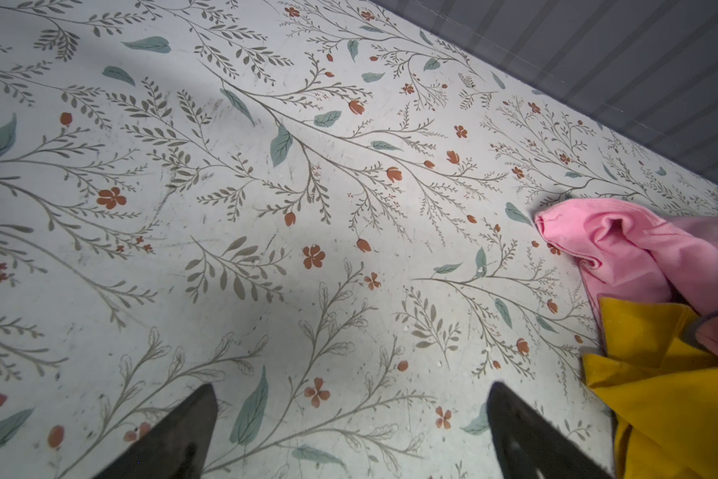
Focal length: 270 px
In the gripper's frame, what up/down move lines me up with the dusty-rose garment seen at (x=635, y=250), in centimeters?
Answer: Down: 3.2 centimeters.
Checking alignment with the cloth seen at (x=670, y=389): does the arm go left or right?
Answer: Right.
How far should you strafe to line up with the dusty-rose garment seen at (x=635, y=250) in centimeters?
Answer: Right: 26.9 centimeters.
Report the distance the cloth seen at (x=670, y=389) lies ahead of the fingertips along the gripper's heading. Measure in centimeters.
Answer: 6.2 centimeters.
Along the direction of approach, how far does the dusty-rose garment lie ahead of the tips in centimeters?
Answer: 16.0 centimeters.
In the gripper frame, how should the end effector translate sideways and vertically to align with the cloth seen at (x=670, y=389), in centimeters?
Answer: Right: 22.3 centimeters, down: 8.1 centimeters.
